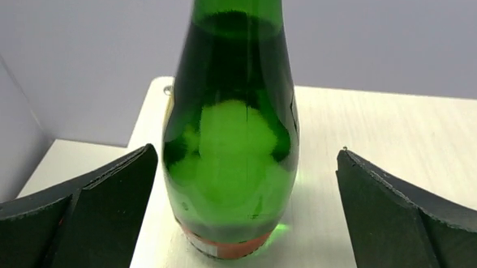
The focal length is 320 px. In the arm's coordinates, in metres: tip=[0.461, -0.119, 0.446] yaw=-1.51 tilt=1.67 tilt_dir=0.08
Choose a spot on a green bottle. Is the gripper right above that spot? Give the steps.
Green bottle: pixel (231, 152)
Spot straight below the gripper: (245, 155)
Gap right in the image ~ -0.007 m
Gap up in the image ~ -0.015 m
Image right, in the arm's axes = (cos(yaw), sin(yaw)) = (cos(-1.51), sin(-1.51)) = (0.061, -0.998)
Image up, in the arm's axes = (-sin(yaw), cos(yaw)) = (0.998, 0.061)
Move = gap right * image right + gap up * image up = -0.007 * (0.061, -0.998) + (-0.015) * (0.998, 0.061) = (-0.015, 0.006) m
Target = tip + move = (0.461, -0.119) + (-0.015, 0.006) = (0.446, -0.113) m
Length of the move = sqrt((-0.015)**2 + 0.006**2) = 0.016 m
Lined up (within 0.02 m)? 0.016 < 0.02, so yes
